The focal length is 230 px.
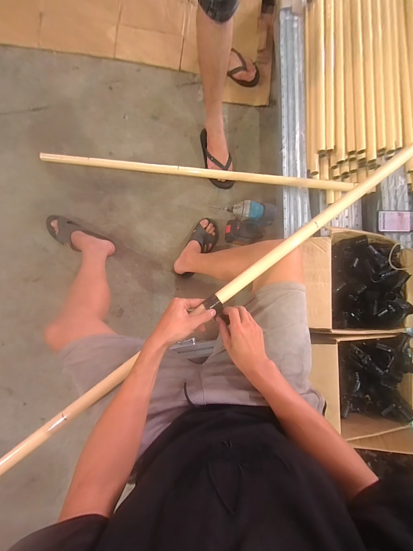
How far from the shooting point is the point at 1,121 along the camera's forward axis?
1022 mm

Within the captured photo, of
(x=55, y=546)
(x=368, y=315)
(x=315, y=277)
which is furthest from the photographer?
(x=368, y=315)

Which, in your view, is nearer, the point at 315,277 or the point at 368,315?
the point at 315,277

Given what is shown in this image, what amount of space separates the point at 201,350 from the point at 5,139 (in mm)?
1114

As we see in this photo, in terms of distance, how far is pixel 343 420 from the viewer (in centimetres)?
70.3

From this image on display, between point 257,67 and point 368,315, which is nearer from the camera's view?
point 368,315

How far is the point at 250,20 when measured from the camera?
1061mm

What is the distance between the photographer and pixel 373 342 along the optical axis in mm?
715

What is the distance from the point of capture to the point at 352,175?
2.942ft

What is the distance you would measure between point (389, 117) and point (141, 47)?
99.5cm

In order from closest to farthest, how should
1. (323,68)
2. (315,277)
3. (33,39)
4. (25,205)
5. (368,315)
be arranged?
1. (315,277)
2. (368,315)
3. (323,68)
4. (25,205)
5. (33,39)

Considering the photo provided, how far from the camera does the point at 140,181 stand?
3.322 feet

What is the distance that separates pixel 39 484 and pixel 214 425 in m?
0.90

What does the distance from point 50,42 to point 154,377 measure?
1.39 m

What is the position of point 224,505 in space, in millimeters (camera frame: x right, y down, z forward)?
(20, 249, 223)

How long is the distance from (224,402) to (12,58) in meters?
1.49

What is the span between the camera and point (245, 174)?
877mm

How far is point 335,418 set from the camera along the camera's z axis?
59.6cm

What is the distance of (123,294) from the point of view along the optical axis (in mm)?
932

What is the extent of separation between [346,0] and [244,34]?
1.176 feet

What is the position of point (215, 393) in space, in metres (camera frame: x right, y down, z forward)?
(0.018, 0.231, 0.424)

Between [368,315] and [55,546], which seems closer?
[55,546]

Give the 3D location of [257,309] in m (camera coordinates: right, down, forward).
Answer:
(0.112, 0.080, 0.501)
